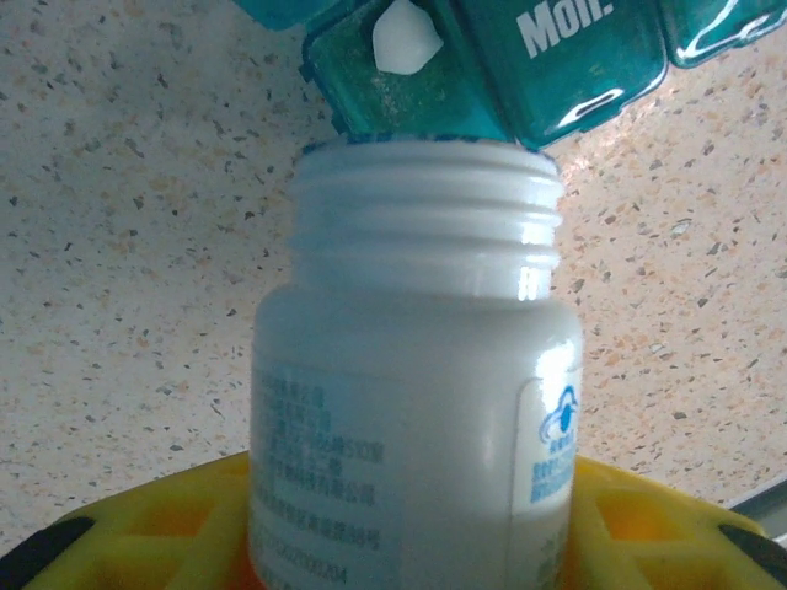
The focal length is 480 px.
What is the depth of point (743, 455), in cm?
18.1
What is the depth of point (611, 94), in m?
0.085
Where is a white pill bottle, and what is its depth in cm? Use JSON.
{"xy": [419, 355], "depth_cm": 5.1}
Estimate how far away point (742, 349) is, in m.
0.152
